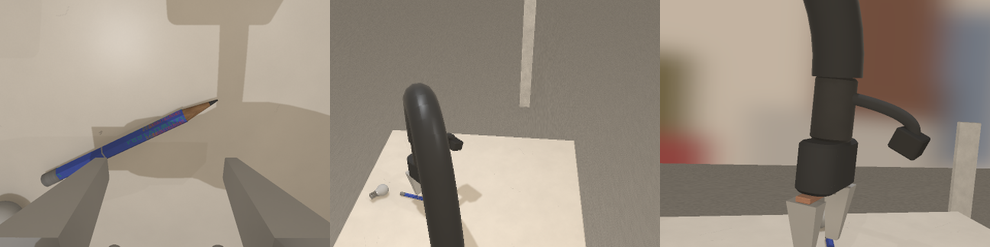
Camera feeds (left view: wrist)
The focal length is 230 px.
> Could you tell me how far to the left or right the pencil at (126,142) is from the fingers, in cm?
left: 2.8
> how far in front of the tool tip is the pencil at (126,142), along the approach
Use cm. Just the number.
1.5
